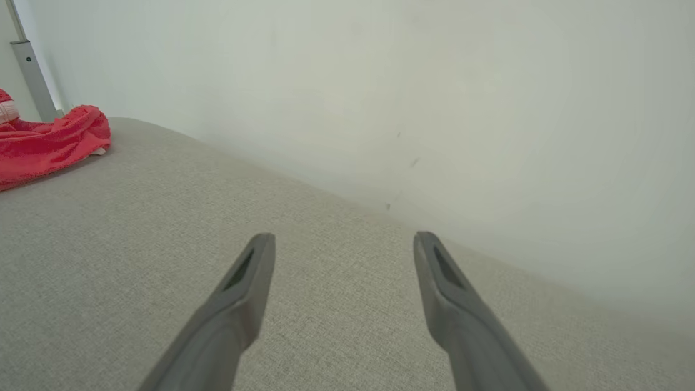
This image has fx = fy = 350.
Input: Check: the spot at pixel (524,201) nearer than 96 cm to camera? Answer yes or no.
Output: Yes
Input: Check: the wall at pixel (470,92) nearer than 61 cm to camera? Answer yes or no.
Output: Yes
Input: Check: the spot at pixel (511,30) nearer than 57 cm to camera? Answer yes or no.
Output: Yes
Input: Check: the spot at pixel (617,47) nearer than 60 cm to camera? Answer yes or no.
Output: Yes
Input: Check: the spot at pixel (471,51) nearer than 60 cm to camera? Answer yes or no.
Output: Yes
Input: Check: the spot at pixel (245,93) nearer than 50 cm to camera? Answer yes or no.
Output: No
